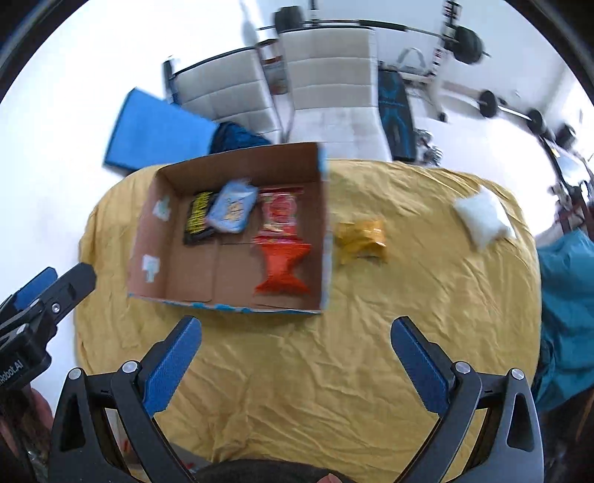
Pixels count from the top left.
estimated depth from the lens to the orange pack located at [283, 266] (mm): 345
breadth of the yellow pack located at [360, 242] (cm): 8.5
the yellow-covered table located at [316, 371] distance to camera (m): 0.307
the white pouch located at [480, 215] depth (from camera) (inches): 11.4
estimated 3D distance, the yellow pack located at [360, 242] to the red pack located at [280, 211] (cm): 13.7
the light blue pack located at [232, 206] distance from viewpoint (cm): 38.0
